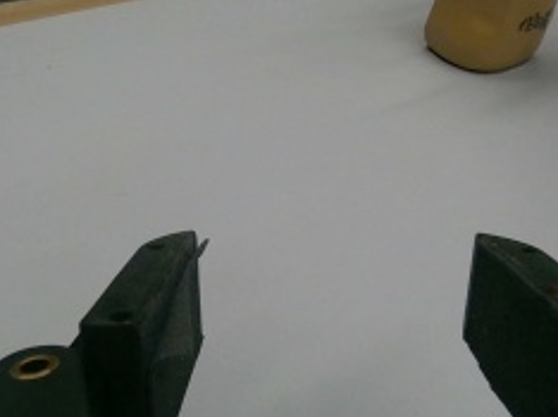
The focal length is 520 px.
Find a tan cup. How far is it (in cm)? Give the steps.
Pixel: (497, 1)
Edge pixels: (430, 16), (549, 16)
Size in pixels = 549 − 430 = 119 px
True size ≈ 7.5 cm
Depth = focal length × true size ÷ size in pixels = 520 × 7.5 ÷ 119 = 32.8 cm
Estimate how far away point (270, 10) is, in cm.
40.8
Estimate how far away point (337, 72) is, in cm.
34.0
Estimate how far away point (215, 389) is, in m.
0.17
